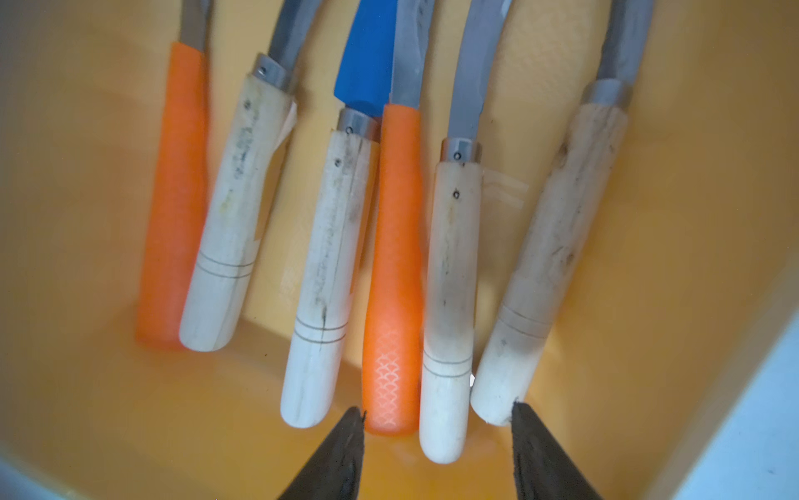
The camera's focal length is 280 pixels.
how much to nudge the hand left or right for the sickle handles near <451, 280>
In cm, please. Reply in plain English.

Should be 1.3 cm to the right.

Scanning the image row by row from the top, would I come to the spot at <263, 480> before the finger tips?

No.

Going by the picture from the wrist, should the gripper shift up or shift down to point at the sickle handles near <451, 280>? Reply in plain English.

That's a move up.

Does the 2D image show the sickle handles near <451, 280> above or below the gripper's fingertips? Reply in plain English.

The sickle handles near <451, 280> appears above the gripper's fingertips in the 2D image.

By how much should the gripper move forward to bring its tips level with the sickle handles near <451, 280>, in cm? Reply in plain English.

Estimated 3.7 cm.

